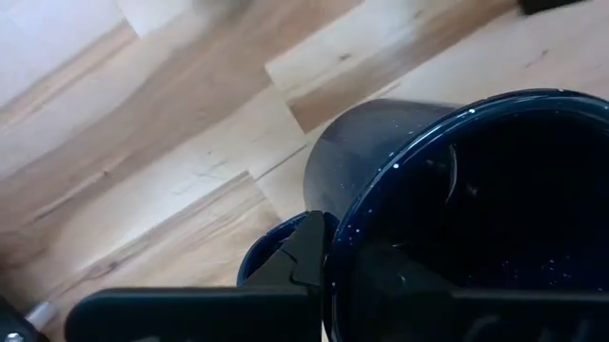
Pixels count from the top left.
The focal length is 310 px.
[request] Estimate the distance from the camera to the point at <265, 64>.
[reply] ~6.7 in
[request] Please compute the straight-line distance between the point at <299, 39> and the point at <147, 104>.
[reply] ~3.6 in
[request] What's the range from the camera to the point at <263, 104>?
[reply] ~7.0 in
[request] i need the depth for the point at <147, 104>
[reply] ~6.8 in
[request] Depth reading at the point at <299, 39>?
[reply] ~6.6 in
[request] Can you tell how far the point at <105, 276> is from the camera?
[reply] ~7.9 in
[request] Depth to the point at <251, 155>, please.
[reply] ~7.3 in
